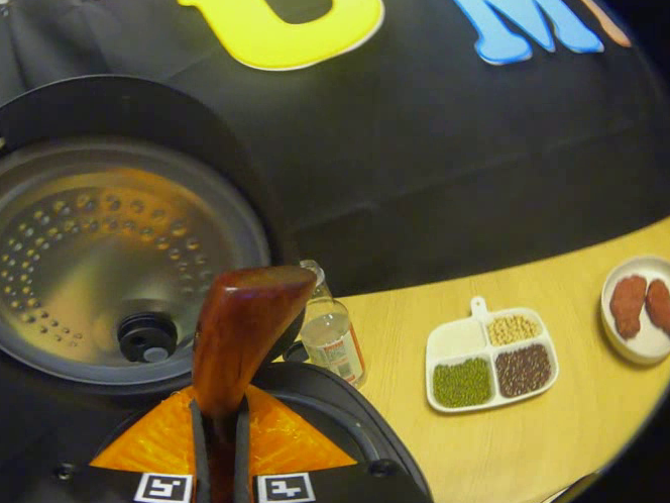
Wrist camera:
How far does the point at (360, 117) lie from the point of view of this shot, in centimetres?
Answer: 49.7 centimetres
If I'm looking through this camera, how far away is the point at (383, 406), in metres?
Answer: 0.356 metres
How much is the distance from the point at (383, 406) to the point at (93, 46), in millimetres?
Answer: 985 millimetres
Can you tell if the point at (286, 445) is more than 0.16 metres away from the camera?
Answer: no
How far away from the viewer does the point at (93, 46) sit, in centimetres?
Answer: 45.8 centimetres
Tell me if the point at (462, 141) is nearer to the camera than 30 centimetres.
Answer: no
